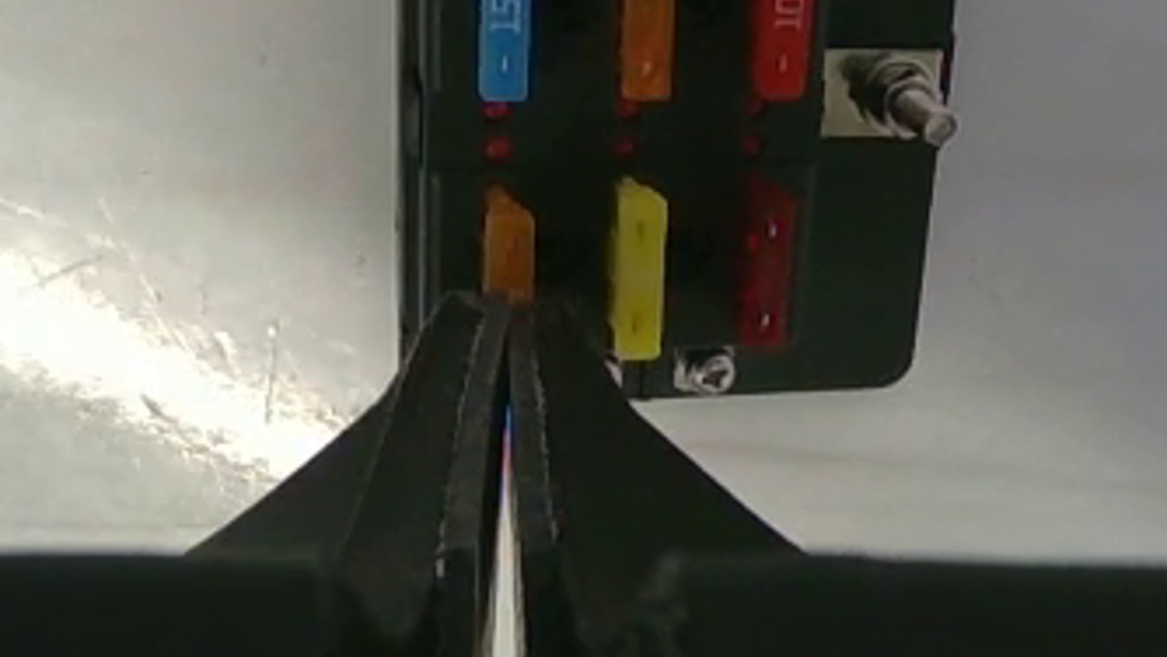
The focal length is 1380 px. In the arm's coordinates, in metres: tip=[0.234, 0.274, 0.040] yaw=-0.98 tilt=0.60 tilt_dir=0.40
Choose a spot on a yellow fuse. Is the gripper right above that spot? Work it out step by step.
Yellow fuse: at (641, 211)
Spot straight below the gripper: (469, 285)
Offset right in the picture ≈ 0.019 m
Offset up in the picture ≈ 0.010 m
Picture right, in the arm's axes = (cos(yaw), sin(yaw)) = (cos(-0.98), sin(-0.98)) = (0.557, -0.830)
Picture up, in the arm's axes = (-sin(yaw), cos(yaw)) = (0.830, 0.557)
Move = offset right × picture right + offset up × picture up = 0.019 × (0.557, -0.830) + 0.010 × (0.830, 0.557) = (0.019, -0.010) m
New position = tip + move = (0.234, 0.274) + (0.019, -0.010) = (0.253, 0.264) m
Length of the move = √(0.019² + (-0.010)²) = 0.021 m
Lined up (within 0.02 m)? 0.021 ≥ 0.02, so no
